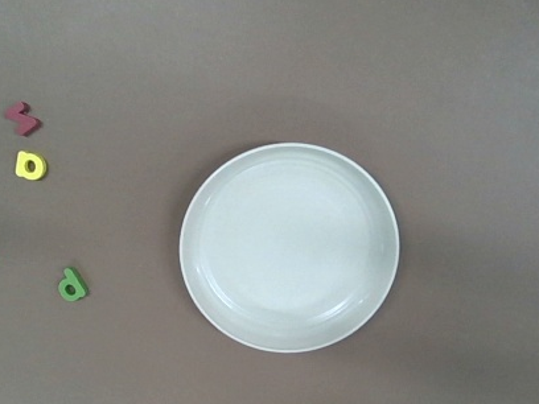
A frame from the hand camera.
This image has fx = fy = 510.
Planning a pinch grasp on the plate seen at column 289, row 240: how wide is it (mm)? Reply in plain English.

In reality, the plate seen at column 289, row 240 is 197 mm wide.

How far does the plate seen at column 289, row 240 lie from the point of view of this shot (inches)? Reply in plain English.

In this image, the depth of the plate seen at column 289, row 240 is roughly 18.9 in.

